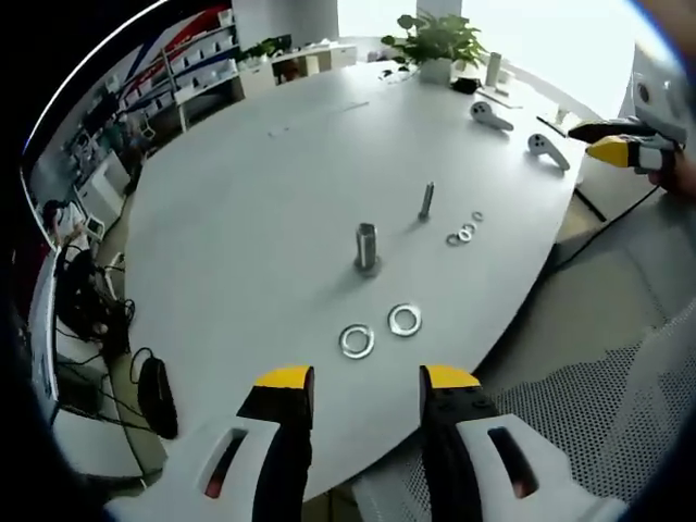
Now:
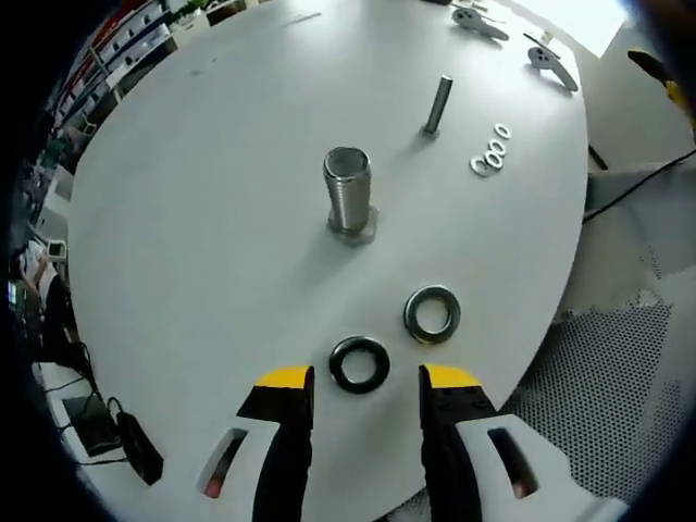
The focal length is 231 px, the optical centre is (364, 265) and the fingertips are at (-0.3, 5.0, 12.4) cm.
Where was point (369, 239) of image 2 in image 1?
[375, 274]
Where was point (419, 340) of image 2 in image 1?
[395, 336]
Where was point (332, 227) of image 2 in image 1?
[355, 264]
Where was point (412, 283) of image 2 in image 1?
[395, 302]
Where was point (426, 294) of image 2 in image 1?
[403, 309]
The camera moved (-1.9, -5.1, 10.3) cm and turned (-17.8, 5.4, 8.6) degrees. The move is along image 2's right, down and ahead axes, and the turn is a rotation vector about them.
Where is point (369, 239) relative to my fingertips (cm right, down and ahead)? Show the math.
In image 1: (375, 274)
Lens distortion: small
Without the rotation = (375, 274) rotated by (17.8, -5.4, -8.6) degrees = (349, 201)
Disparity in y = 201 - 239 = -38 px
Pixels from centre = 201 - 265 = -64 px
Depth = (focal length · move down - pixels from centre · move ahead) / disparity = (231 · (-5.1) - (-64) · 10.3) / (-38) = (-1178.1 - (-659.2)) / (-38) = -518.9 / (-38) = 13.7 cm
Right of the camera = (x - centre x) · depth / focal length = (369 - 364) · 13.7 / 231 = 0.3 cm
Down from the camera = (y - centre y) · depth / focal length = (239 - 265) · 13.7 / 231 = -1.5 cm
From the fingertips = (right, down, depth) - fingertips = (0.3, -1.5, 13.7) - (-0.3, 5.0, 12.4) = (0.6, -6.5, 1.3) cm
Would the fingertips close on that exact spot? no
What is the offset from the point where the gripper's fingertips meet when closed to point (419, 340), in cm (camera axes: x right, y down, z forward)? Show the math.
In image 1: (395, 336)
Lens distortion: small
Without the rotation = (395, 336) rotated by (17.8, -5.4, -8.6) degrees = (377, 259)
Disparity in y = 259 - 340 = -81 px
Pixels from centre = 259 - 265 = -6 px
Depth = (focal length · move down - pixels from centre · move ahead) / disparity = (231 · (-5.1) - (-6) · 10.3) / (-81) = (-1178.1 - (-61.8)) / (-81) = -1116.3 / (-81) = 13.8 cm
Right of the camera ≈ 3.5 cm
Down from the camera ≈ 4.8 cm
From the fingertips = (right, down, depth) - fingertips = (3.5, 4.8, 13.8) - (-0.3, 5.0, 12.4) = (3.8, -0.2, 1.4) cm
Would the fingertips close on that exact spot? maybe
